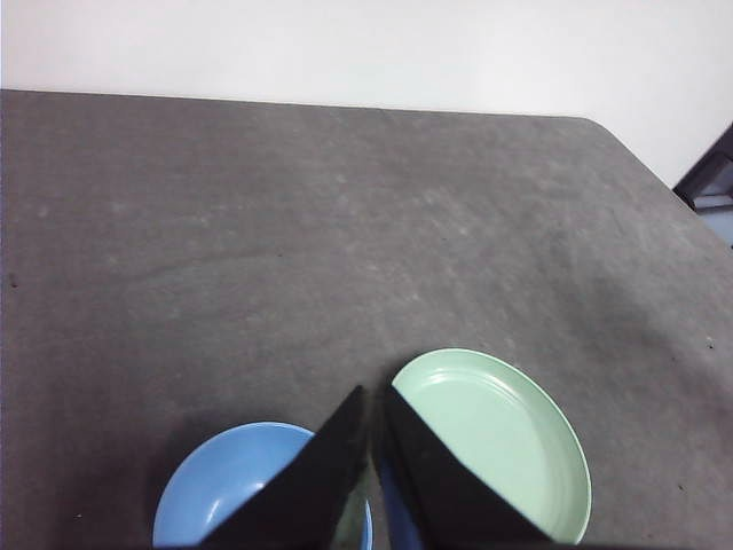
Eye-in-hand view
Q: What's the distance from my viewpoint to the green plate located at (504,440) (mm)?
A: 489 mm or so.
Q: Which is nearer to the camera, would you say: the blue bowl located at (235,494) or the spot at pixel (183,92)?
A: I'd say the blue bowl located at (235,494).
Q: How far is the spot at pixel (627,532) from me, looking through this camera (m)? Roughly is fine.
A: Its depth is about 0.47 m.
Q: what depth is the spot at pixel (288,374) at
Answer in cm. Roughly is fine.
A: 46 cm from the camera.
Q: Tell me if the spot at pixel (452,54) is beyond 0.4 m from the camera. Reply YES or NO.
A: YES
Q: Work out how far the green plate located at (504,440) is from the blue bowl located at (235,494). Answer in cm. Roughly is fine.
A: Looks like 25 cm.
